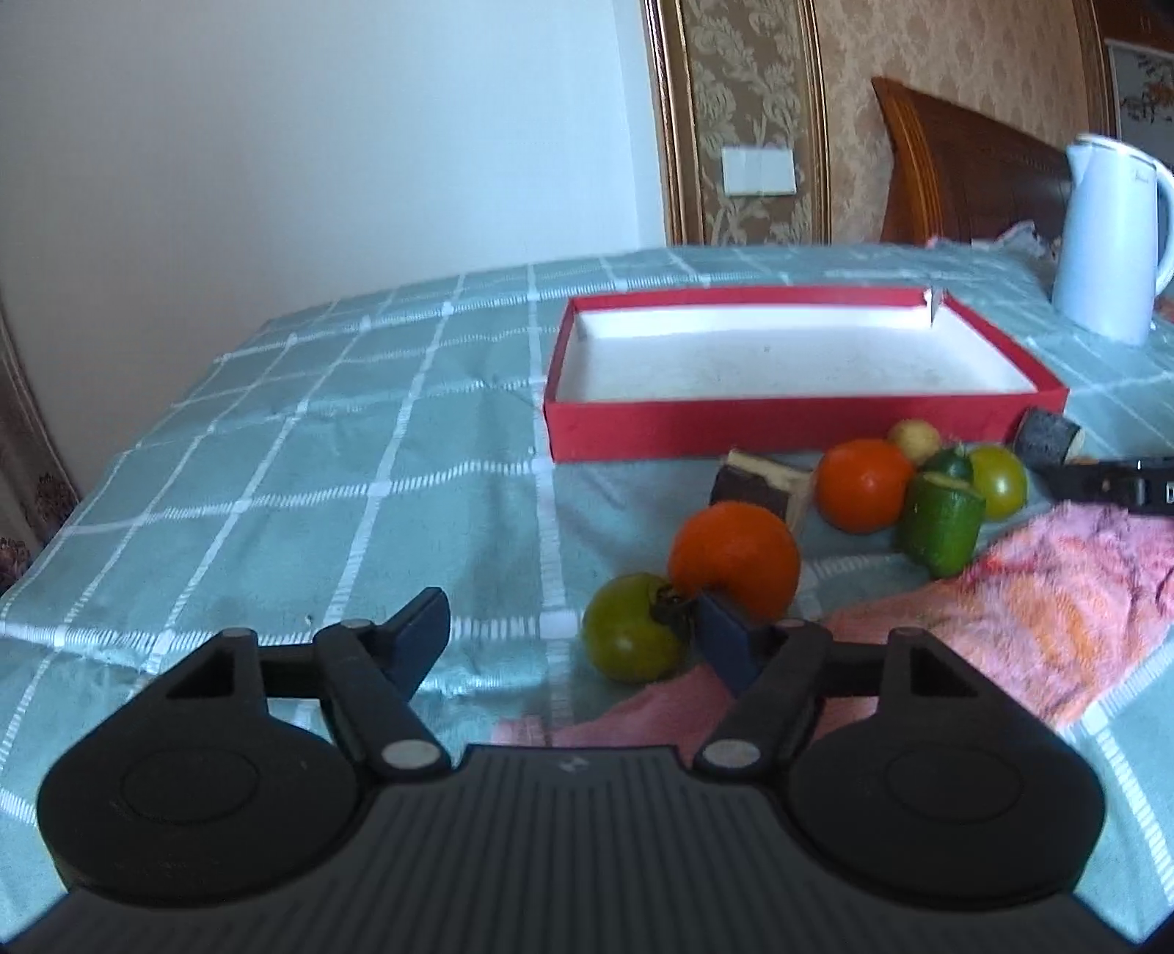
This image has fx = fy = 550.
- the glossy green tomato @ x=634, y=637 width (real) (mm): 23
- the smooth orange @ x=736, y=559 depth (from camera) (mm): 153
